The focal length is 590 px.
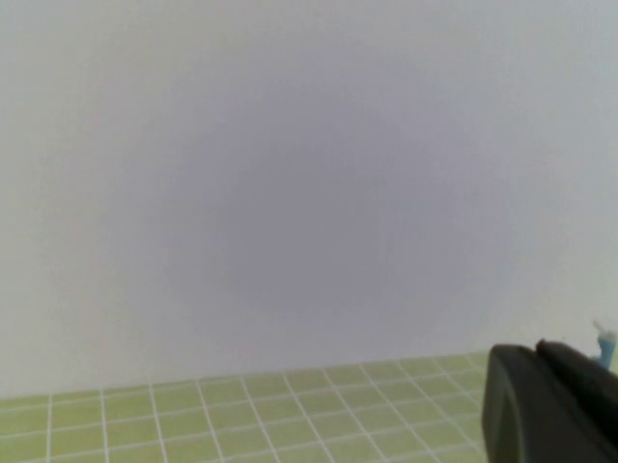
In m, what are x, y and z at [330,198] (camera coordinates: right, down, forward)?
(0.021, -0.040, 0.606)

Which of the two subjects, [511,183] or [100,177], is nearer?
[100,177]

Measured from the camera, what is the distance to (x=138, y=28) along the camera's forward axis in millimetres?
492

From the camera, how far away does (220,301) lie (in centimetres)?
60.7

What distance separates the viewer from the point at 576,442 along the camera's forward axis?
7.9 centimetres

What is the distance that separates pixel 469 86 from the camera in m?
0.612

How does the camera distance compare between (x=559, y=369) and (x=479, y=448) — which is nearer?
(x=559, y=369)

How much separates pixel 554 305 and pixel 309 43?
471 mm

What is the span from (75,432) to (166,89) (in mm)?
321

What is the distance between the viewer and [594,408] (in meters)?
0.091

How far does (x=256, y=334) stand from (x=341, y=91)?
0.887 feet

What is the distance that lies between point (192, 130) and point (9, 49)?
15.6 centimetres

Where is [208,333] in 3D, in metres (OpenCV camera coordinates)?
(-0.107, 0.101, 0.615)

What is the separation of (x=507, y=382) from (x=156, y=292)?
51.3 centimetres

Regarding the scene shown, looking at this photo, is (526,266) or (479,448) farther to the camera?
(526,266)

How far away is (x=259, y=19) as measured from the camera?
51.9 cm

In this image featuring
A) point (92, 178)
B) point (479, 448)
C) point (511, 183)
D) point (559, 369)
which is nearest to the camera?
point (559, 369)

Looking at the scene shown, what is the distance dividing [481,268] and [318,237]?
0.218 meters

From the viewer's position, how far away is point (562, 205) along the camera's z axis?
70.9cm

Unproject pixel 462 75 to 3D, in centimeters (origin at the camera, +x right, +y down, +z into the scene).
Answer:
(15.5, -16.6, 60.4)

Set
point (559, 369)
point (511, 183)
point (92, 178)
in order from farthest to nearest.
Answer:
point (511, 183) → point (92, 178) → point (559, 369)

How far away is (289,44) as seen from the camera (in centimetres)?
53.5

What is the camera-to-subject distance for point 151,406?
58.7 cm
